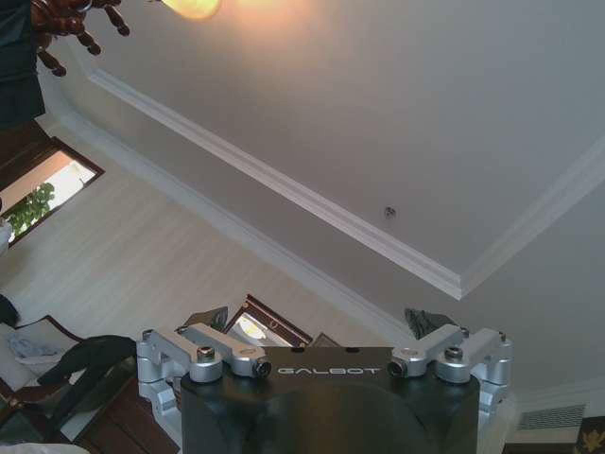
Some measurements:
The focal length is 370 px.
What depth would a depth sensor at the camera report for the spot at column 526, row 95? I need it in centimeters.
The camera sees the spot at column 526, row 95 at a depth of 152 centimeters.
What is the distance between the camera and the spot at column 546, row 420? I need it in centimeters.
The spot at column 546, row 420 has a depth from the camera of 272 centimeters.
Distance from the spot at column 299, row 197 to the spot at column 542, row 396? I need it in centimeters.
The actual distance between the spot at column 542, row 396 and the spot at column 299, row 197 is close to 248 centimeters.
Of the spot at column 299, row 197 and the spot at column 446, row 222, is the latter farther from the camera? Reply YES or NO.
NO
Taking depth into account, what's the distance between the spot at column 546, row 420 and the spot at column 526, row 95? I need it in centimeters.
Going straight from the spot at column 546, row 420 to the spot at column 526, row 95 covers 247 centimeters.
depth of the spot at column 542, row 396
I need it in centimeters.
The spot at column 542, row 396 has a depth from the camera of 289 centimeters.
